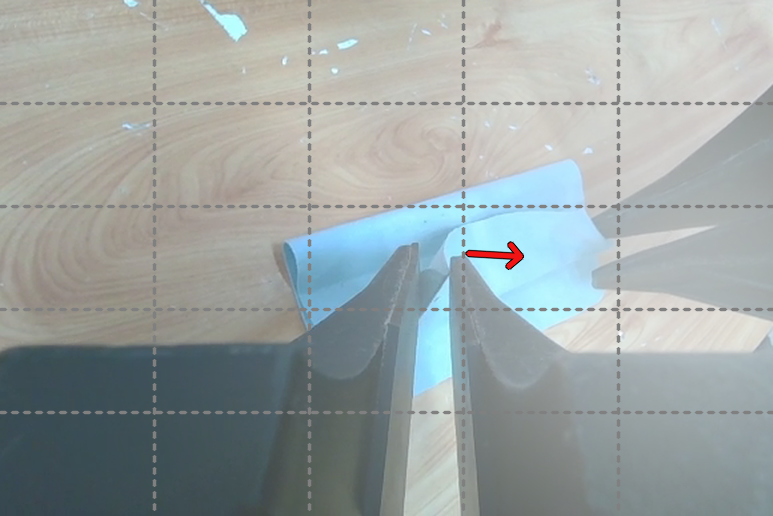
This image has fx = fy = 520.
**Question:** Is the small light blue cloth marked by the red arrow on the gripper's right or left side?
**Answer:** Hmm, right.

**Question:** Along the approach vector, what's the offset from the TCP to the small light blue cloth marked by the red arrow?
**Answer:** Something like 3.2 cm.

